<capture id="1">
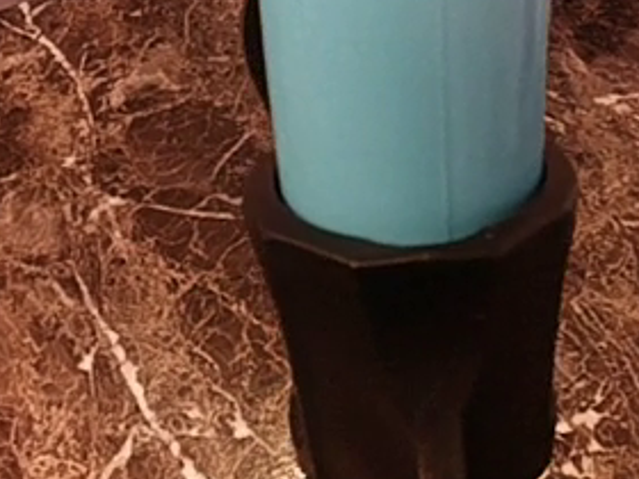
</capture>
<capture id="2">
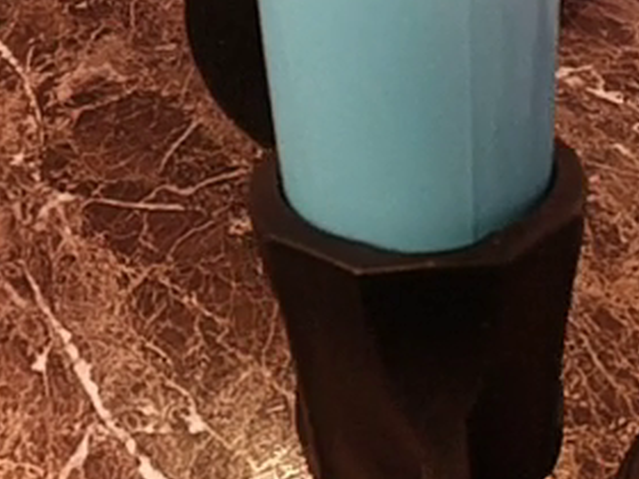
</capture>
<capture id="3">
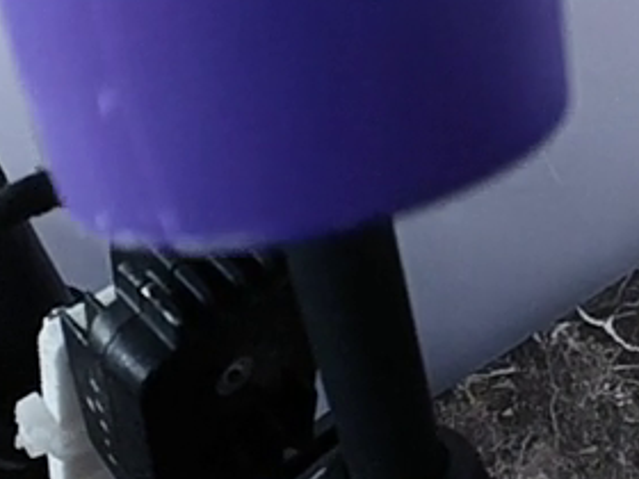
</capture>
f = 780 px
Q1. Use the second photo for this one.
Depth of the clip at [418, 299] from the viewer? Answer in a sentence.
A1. The camera sees the clip at [418, 299] at a depth of 8.2 cm.

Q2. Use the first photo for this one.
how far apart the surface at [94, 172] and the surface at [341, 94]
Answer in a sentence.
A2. The vector from the surface at [94, 172] to the surface at [341, 94] has a length of 32.6 cm.

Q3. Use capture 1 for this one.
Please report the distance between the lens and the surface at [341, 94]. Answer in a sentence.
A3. Along the camera's viewing axis, the surface at [341, 94] is 7.6 cm out.

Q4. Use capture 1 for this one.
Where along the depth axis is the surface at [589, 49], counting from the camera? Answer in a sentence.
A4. The distance between the lens and the surface at [589, 49] is 42.9 cm.

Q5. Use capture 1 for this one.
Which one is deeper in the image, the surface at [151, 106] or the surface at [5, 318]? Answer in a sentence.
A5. Looking at the surface at [5, 318] and the surface at [151, 106], the one further back is the surface at [151, 106].

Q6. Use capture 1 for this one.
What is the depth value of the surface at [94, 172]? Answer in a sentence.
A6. The surface at [94, 172] has a depth from the camera of 38.0 cm.

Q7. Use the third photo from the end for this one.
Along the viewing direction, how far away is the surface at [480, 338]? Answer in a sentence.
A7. The surface at [480, 338] has a depth from the camera of 8.4 cm.

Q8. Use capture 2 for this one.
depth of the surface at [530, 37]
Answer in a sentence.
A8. As far as I can tell, the surface at [530, 37] is 7.3 cm from the camera.

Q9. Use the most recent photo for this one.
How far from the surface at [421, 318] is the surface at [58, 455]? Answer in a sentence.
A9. The direct distance between the surface at [58, 455] and the surface at [421, 318] works out to 53.6 cm.

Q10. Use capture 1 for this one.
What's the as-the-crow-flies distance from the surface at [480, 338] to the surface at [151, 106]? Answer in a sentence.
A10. The segment joining the surface at [480, 338] and the surface at [151, 106] has a length of 35.6 cm.

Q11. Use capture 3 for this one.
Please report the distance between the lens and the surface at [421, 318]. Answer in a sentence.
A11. The camera is separated from the surface at [421, 318] by 65.2 cm.

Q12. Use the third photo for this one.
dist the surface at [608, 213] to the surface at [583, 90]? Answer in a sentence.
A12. As the crow flies, the surface at [608, 213] to the surface at [583, 90] is 11.4 cm.

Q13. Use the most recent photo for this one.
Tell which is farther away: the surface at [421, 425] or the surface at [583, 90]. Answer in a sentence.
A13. Given the surface at [421, 425] and the surface at [583, 90], the farther one from the lens is the surface at [583, 90].

